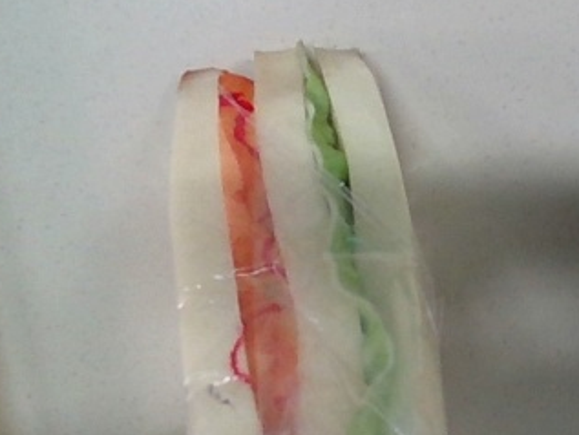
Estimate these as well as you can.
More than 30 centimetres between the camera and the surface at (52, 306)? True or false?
false

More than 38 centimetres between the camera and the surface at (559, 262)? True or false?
false

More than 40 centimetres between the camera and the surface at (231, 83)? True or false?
false

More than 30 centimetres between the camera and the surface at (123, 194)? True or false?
false

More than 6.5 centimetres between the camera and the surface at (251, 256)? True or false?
true

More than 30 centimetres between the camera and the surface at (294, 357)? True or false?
false

